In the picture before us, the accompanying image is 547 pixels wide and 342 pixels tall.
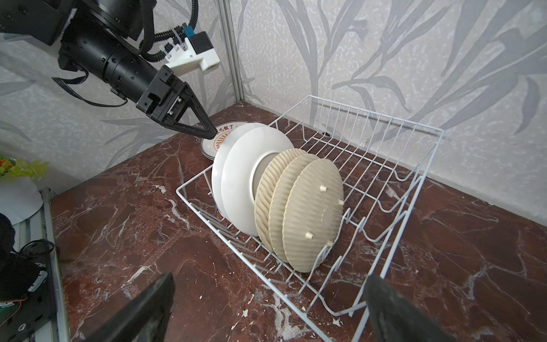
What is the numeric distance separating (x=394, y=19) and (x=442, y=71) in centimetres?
14.3

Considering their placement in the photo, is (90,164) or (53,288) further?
(90,164)

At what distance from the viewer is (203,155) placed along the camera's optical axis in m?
0.610

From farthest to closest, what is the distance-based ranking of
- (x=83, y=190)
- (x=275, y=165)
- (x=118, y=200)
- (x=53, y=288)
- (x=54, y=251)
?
1. (x=83, y=190)
2. (x=118, y=200)
3. (x=54, y=251)
4. (x=53, y=288)
5. (x=275, y=165)

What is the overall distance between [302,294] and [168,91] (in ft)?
1.175

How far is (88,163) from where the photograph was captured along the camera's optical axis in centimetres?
62.9

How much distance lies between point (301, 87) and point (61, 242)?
0.758 m

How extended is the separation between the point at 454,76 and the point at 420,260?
34.8cm

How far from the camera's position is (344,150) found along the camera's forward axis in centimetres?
56.5

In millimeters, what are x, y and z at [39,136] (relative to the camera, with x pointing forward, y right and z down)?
(530, -631, -92)

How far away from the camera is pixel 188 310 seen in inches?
12.75

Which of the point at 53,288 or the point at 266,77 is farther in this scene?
the point at 266,77

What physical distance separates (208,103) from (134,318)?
0.857 meters

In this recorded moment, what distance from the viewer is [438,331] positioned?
0.060m

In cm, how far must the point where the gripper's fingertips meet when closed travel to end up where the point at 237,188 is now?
22.9

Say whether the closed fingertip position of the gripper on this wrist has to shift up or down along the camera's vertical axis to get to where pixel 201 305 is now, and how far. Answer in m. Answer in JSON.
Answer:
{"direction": "down", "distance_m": 0.161}

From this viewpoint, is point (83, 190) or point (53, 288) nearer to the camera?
point (53, 288)

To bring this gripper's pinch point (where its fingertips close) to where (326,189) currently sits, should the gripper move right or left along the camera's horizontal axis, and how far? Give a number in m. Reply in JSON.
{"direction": "right", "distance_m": 0.093}

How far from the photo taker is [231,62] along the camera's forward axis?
2.690ft

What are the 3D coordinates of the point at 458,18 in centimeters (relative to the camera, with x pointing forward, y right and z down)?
(34.9, 34.8, -26.0)

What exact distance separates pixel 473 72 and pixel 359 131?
10.06 inches

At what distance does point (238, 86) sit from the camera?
879 millimetres

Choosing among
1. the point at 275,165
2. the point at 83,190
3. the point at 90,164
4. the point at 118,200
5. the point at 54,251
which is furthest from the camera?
the point at 90,164

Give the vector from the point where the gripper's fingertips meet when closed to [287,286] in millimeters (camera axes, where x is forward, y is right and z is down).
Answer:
(240, 35, 135)

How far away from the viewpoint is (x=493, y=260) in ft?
1.102

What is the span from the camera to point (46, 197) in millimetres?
546

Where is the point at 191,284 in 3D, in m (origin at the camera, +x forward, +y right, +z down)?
(0.352, -0.138, 0.191)
